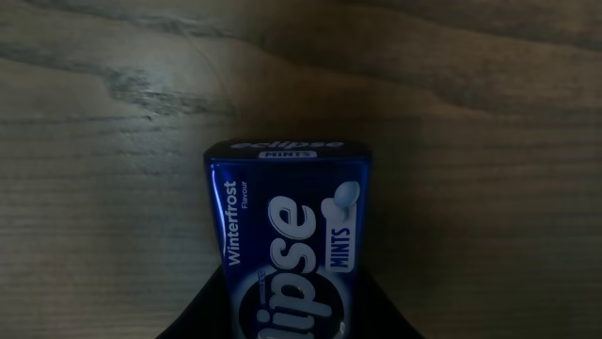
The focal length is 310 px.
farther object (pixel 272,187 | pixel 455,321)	pixel 455,321
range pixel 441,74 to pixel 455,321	0.09 m
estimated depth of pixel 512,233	0.10 m
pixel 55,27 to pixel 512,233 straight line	0.15 m
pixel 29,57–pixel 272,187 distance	0.08 m
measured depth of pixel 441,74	0.09 m
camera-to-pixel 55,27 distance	0.08 m
